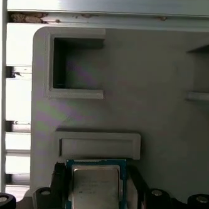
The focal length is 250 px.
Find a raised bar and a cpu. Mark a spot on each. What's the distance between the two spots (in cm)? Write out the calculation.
Raised bar: pixel (98, 145), depth ~ 16.8 cm
Cpu: pixel (95, 189), depth ~ 15.4 cm
Gap across the image ~ 2.5 cm
Depth gap = 16.8 - 15.4 = 1.4 cm
Total distance = sqrt(gap across the image**2 + depth gap**2) = sqrt(2.5**2 + 1.4**2) = 2.9 cm
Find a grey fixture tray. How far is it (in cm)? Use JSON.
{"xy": [168, 122], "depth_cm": 17.7}
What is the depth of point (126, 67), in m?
0.175
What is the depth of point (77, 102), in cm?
17.6
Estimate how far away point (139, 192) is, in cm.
11.6
